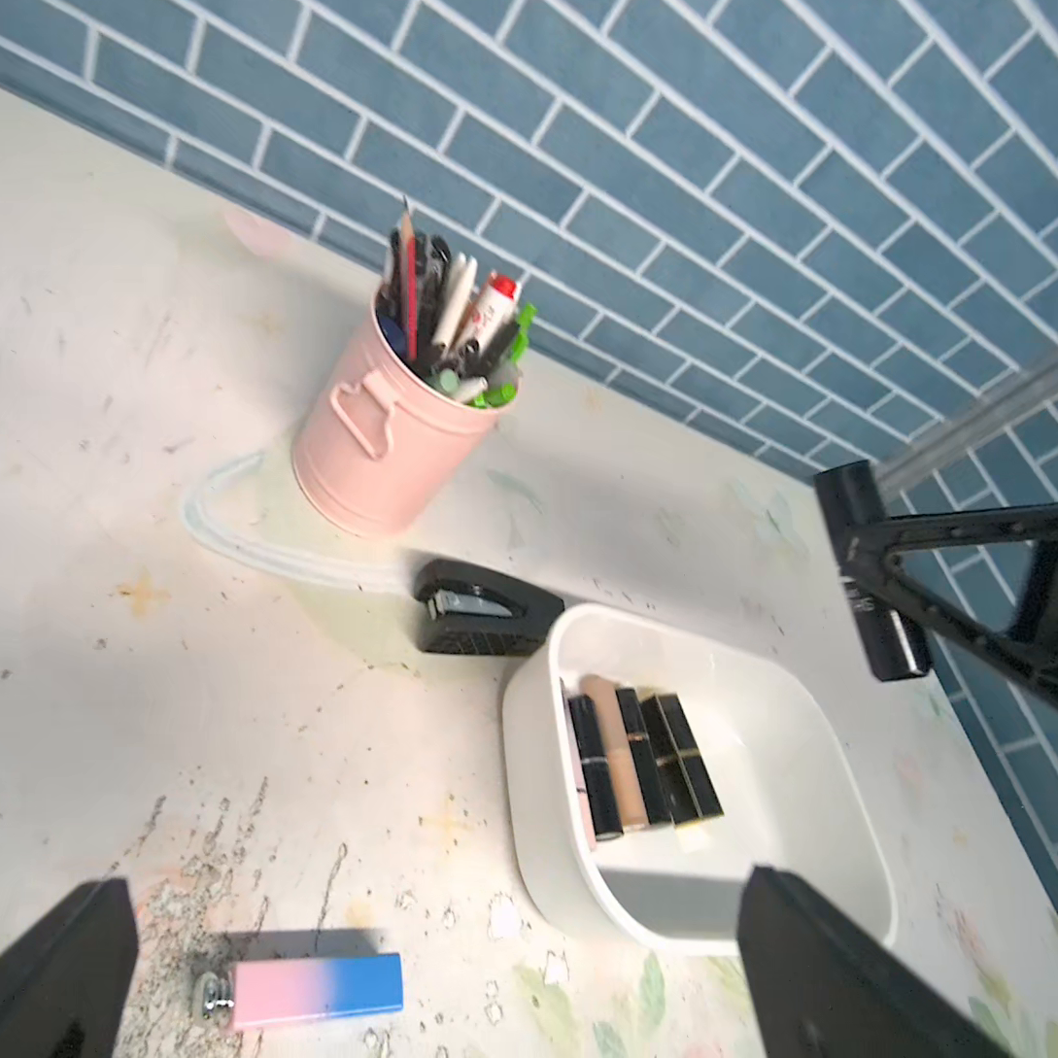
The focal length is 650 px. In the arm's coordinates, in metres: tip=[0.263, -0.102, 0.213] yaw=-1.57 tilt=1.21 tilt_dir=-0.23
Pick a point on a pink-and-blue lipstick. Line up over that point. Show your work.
Pink-and-blue lipstick: at (319, 991)
Where the gripper would land: (134, 999)
Error right in the picture ≈ 0.064 m
Error up in the picture ≈ 0.004 m
Picture right, in the arm's axes = (cos(yaw), sin(yaw)) = (cos(-1.57), sin(-1.57)) = (0.001, -1.000)
Picture up, in the arm's axes = (-sin(yaw), cos(yaw)) = (1.000, 0.001)
Move = error right × picture right + error up × picture up = 0.064 × (0.001, -1.000) + 0.004 × (1.000, 0.001) = (0.004, -0.064) m
Target = tip + move = (0.263, -0.102) + (0.004, -0.064) = (0.267, -0.166) m
Length of the move = √(0.004² + (-0.064)²) = 0.064 m
Lined up before moving (within 0.02 m)? 0.064 ≥ 0.02, so no
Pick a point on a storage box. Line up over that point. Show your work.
Storage box: at (534, 802)
Where the gripper would land: (134, 999)
Error right in the picture ≈ 0.161 m
Error up in the picture ≈ 0.078 m
Picture right, in the arm's axes = (cos(yaw), sin(yaw)) = (cos(-1.57), sin(-1.57)) = (0.001, -1.000)
Picture up, in the arm's axes = (-sin(yaw), cos(yaw)) = (1.000, 0.001)
Move = error right × picture right + error up × picture up = 0.161 × (0.001, -1.000) + 0.078 × (1.000, 0.001) = (0.078, -0.161) m
Target = tip + move = (0.263, -0.102) + (0.078, -0.161) = (0.341, -0.263) m
Length of the move = √(0.078² + (-0.161)²) = 0.179 m
Lined up before moving (within 0.02 m)? 0.179 ≥ 0.02, so no
